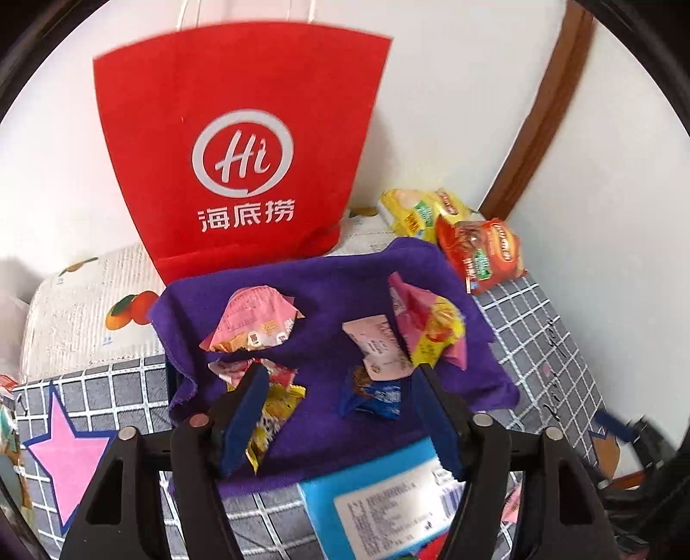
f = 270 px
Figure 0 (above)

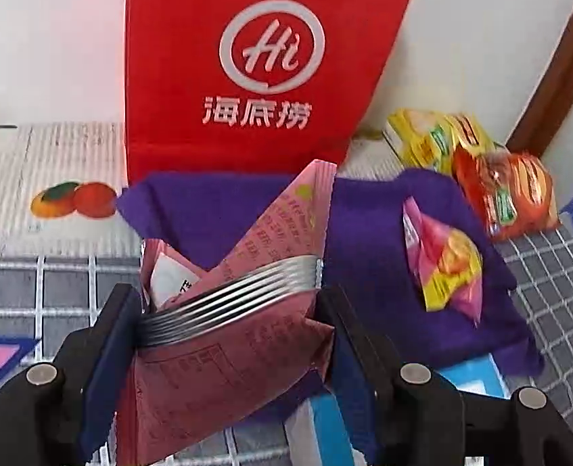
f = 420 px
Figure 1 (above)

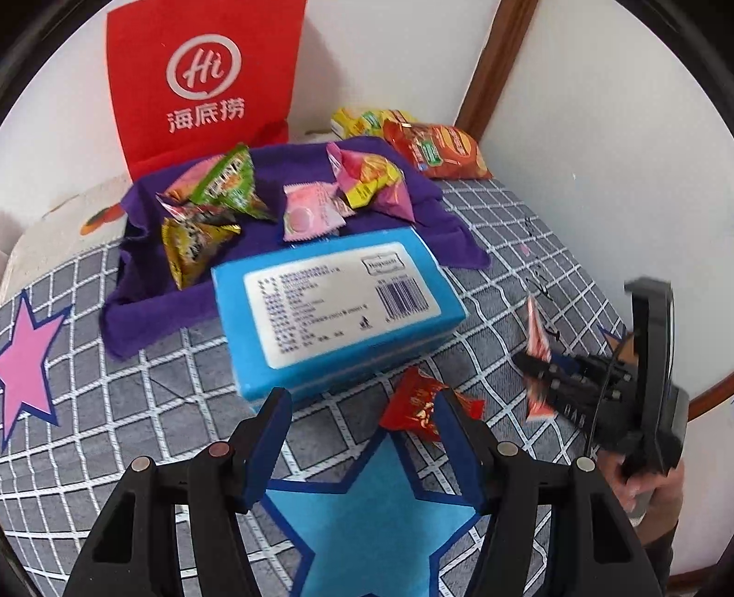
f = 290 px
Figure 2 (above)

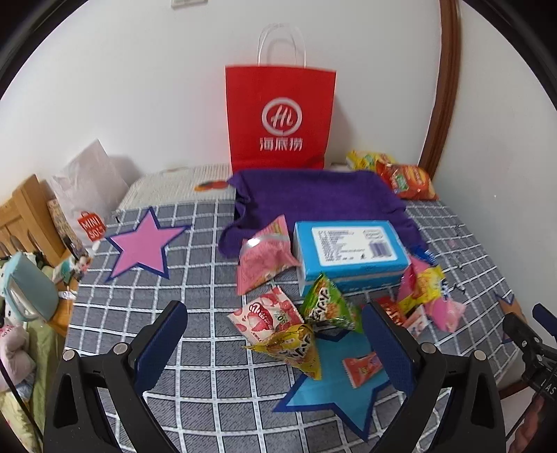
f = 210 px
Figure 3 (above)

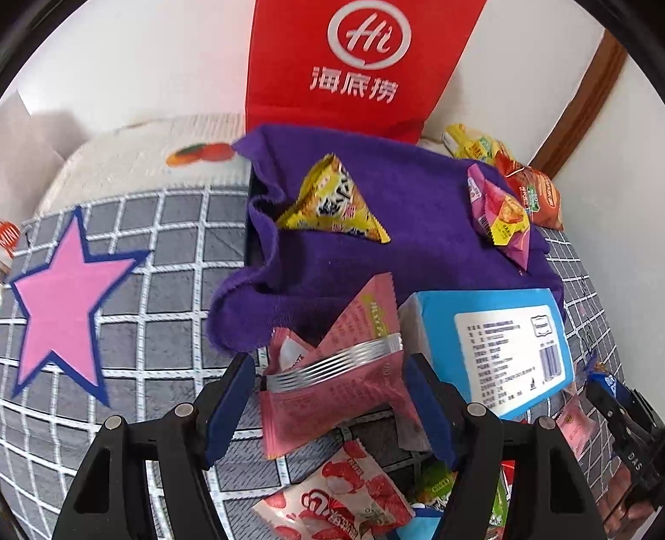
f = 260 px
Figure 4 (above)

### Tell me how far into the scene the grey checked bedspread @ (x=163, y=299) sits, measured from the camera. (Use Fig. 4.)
The grey checked bedspread @ (x=163, y=299) has a depth from the camera of 15.5 cm.

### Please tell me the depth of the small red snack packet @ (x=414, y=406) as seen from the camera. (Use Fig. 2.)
The camera sees the small red snack packet @ (x=414, y=406) at a depth of 18.2 cm.

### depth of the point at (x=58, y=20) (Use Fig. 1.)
The point at (x=58, y=20) appears at a camera distance of 31.7 cm.

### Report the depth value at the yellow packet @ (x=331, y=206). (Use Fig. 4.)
Relative to the camera, the yellow packet @ (x=331, y=206) sits at a depth of 18.2 cm.

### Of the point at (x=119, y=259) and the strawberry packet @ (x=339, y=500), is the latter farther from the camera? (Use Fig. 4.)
no

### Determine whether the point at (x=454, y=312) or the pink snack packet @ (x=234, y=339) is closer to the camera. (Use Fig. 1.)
Comparing the point at (x=454, y=312) with the pink snack packet @ (x=234, y=339), the nearer to the camera is the pink snack packet @ (x=234, y=339).

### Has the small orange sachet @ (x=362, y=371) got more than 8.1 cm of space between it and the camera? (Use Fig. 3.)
yes

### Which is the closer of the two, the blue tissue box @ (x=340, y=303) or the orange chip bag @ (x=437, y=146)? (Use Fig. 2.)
Of the two, the blue tissue box @ (x=340, y=303) and the orange chip bag @ (x=437, y=146), the one nearest the camera is the blue tissue box.

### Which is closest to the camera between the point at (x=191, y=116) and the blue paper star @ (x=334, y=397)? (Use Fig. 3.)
Between the point at (x=191, y=116) and the blue paper star @ (x=334, y=397), the one that comes first in depth is the blue paper star @ (x=334, y=397).

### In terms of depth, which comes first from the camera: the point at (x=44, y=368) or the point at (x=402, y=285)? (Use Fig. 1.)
Comparing the point at (x=44, y=368) with the point at (x=402, y=285), the nearer to the camera is the point at (x=44, y=368).

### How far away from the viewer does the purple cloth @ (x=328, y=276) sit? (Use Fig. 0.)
The purple cloth @ (x=328, y=276) appears at a camera distance of 29.7 cm.

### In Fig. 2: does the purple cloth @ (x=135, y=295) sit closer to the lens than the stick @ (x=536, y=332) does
yes

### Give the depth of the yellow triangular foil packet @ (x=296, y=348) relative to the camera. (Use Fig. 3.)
From where the picture was taken, the yellow triangular foil packet @ (x=296, y=348) is about 17.5 cm away.

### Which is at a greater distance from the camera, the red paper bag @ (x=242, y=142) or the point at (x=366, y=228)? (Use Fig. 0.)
Of the two, the red paper bag @ (x=242, y=142) and the point at (x=366, y=228), the farther is the point at (x=366, y=228).

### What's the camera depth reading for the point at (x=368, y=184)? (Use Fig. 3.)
The point at (x=368, y=184) lies at roughly 46.1 cm from the camera.

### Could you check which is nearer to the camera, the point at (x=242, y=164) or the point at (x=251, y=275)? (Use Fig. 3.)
Between the point at (x=242, y=164) and the point at (x=251, y=275), the lens is nearest to the point at (x=251, y=275).

